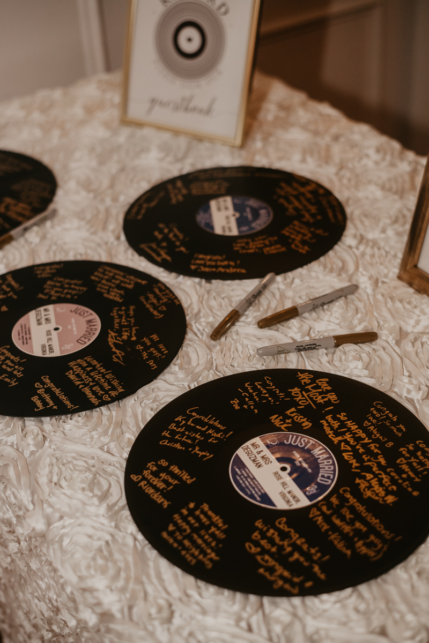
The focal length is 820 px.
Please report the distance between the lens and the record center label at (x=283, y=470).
76.7 centimeters

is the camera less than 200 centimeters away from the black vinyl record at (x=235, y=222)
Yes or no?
Yes

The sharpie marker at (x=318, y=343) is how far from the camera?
90.1 centimeters

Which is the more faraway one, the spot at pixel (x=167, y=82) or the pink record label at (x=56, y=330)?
The spot at pixel (x=167, y=82)

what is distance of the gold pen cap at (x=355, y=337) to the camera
91.1 centimeters

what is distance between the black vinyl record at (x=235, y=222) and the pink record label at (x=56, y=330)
30.4 centimeters

